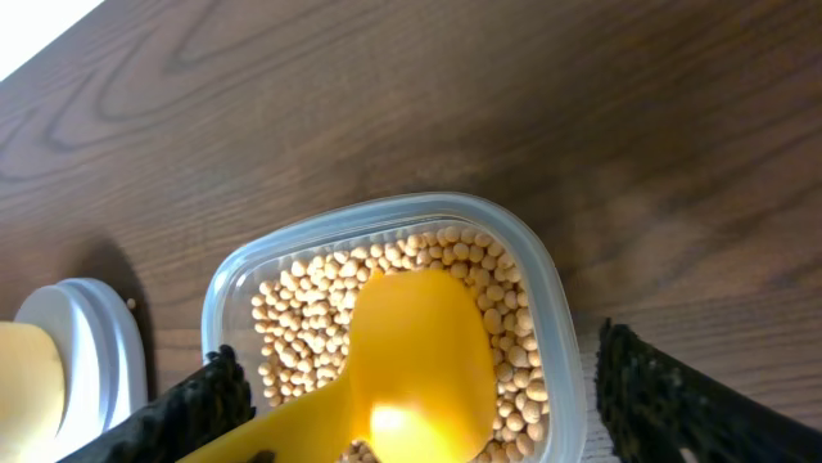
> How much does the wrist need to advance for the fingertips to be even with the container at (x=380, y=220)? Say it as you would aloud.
eight centimetres
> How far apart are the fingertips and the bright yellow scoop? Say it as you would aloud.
two centimetres
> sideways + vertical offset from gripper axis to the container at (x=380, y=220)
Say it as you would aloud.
left by one centimetre; up by one centimetre
